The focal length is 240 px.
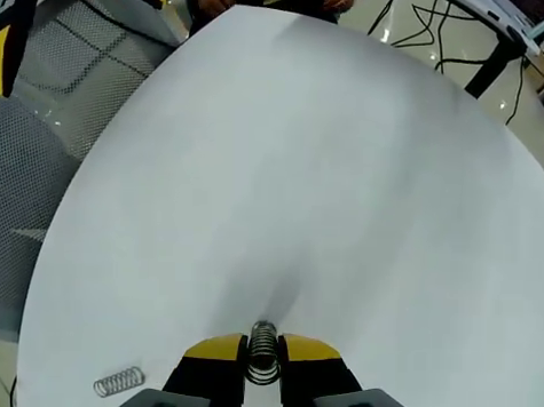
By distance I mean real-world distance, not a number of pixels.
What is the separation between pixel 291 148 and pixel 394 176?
91mm

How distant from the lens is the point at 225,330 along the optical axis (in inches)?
5.75

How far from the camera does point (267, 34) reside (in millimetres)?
252

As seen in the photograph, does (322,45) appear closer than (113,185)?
No

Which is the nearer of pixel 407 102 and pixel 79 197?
pixel 79 197

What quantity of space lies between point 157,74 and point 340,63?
0.21 metres

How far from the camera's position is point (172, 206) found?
0.17m

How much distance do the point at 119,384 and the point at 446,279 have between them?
0.29 metres

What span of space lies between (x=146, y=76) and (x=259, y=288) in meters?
0.28

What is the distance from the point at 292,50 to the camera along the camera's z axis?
23.9cm

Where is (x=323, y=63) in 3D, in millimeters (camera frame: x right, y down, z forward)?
(58, -157, 233)

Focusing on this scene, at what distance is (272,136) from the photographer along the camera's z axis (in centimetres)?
19.7

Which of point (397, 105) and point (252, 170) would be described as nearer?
point (252, 170)

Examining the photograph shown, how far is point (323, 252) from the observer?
166 millimetres

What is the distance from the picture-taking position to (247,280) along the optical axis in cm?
15.8

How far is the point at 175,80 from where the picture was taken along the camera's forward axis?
22.3cm

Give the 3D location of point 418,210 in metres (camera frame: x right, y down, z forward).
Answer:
(0.124, 0.003, 0.178)

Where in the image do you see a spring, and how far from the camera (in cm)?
(262, 346), 10.3 cm
